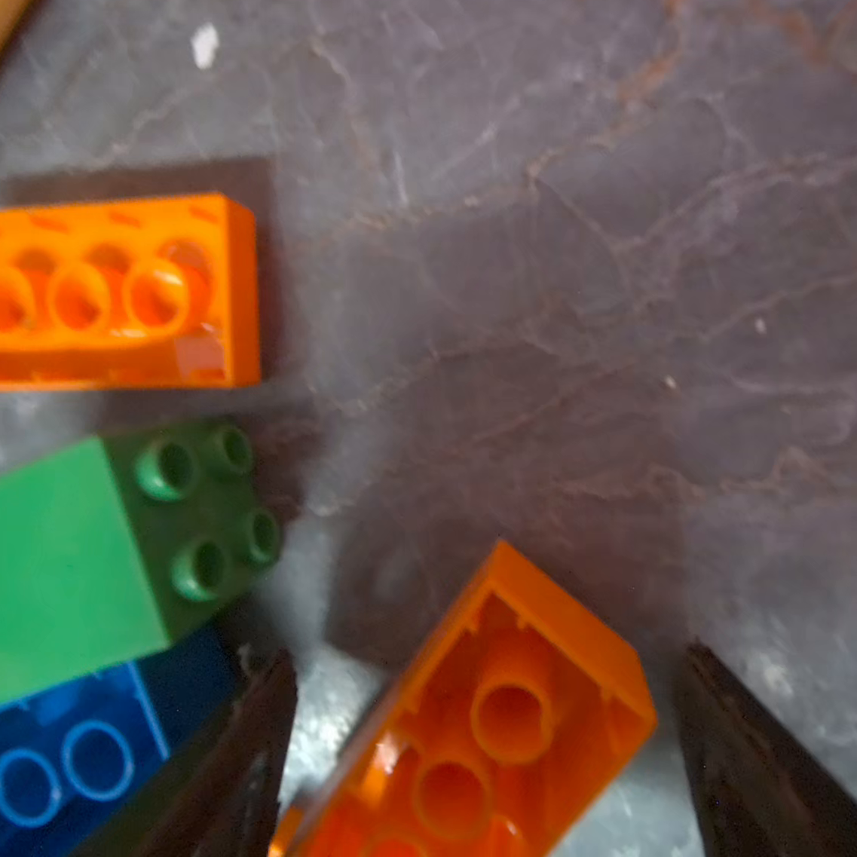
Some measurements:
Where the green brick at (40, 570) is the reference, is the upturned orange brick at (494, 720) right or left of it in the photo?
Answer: Right.
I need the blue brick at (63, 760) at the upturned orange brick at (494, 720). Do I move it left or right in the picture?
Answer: Right.
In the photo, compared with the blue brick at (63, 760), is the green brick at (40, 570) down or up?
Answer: Up.
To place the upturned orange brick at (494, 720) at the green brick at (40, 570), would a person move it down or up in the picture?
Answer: Up.
